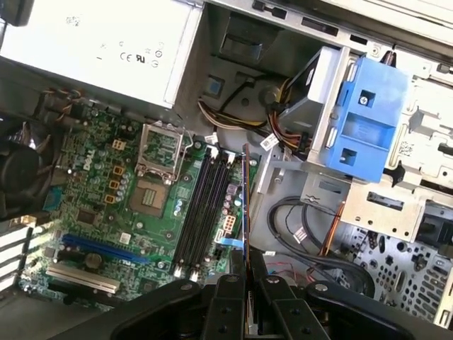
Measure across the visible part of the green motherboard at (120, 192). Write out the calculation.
True size ≈ 23.9 cm
Edges: (90, 305), (140, 123)
Size in the image = √((140 - 90)² + (305 - 123)²) = 189 px
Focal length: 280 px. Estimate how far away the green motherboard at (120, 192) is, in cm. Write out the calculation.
Depth = focal length × true size / size in the image = 280 × 23.9 / 189 = 35.4 cm
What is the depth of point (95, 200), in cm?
34.6
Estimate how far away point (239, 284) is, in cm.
11.0
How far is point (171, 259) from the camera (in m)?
0.348
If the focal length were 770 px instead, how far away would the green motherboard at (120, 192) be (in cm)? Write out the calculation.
Depth = focal length × true size / size in the image = 770 × 23.9 / 189 = 97.4 cm
